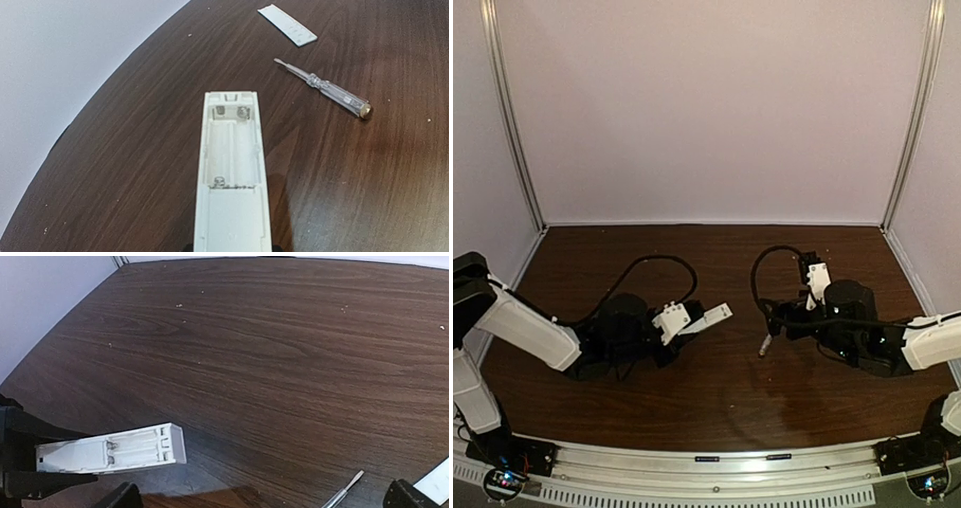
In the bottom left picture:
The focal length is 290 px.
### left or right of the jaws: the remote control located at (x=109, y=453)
Left

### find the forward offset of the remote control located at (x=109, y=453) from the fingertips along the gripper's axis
3.2 inches

